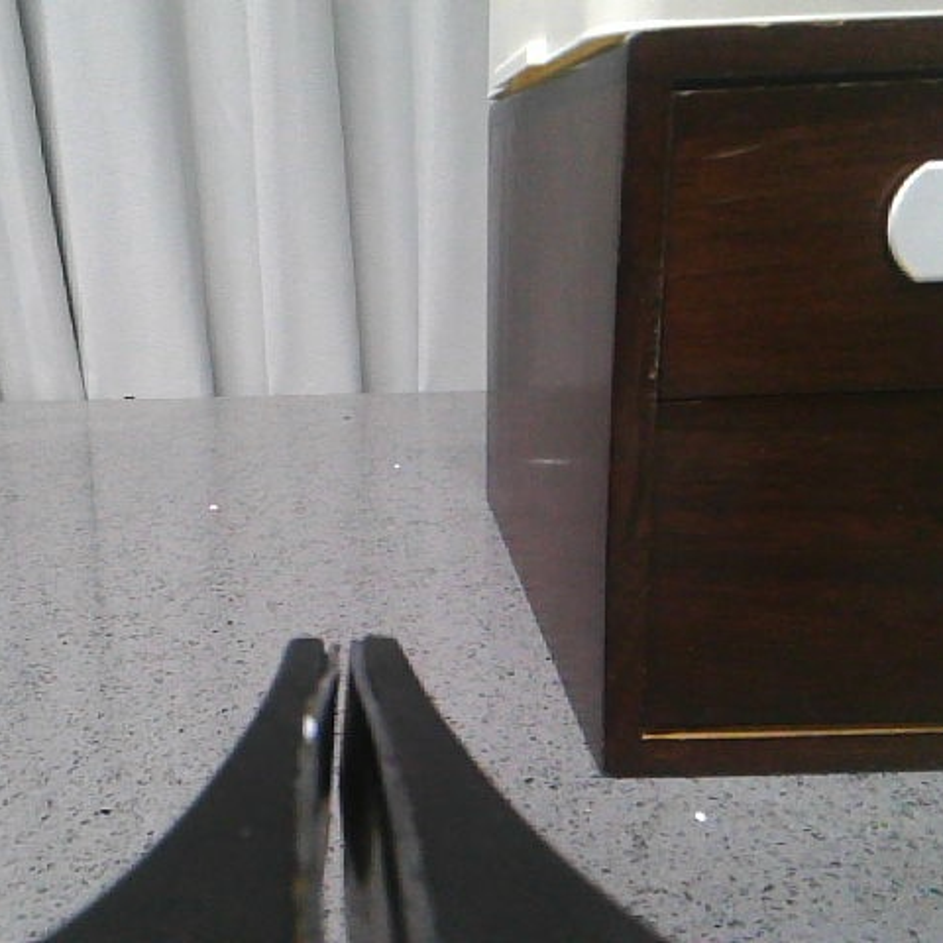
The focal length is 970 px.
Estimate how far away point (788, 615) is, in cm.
28.0
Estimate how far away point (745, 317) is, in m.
0.257
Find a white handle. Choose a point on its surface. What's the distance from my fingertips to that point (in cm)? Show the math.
Where the fingertips would meet: at (337, 707), depth ≈ 11.6 cm
White handle: at (930, 219), depth ≈ 24.6 cm
Forward = object depth - fingertip depth = 24.6 - 11.6 = 13.0 cm
Right of the fingertips ≈ 14.9 cm
Down from the fingertips ≈ -8.7 cm
Total distance = sqrt(forward^2 + right^2 + down^2) = sqrt(13.0^2 + 14.9^2 + (-8.7)^2) = 21.6 cm
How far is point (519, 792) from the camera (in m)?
0.290
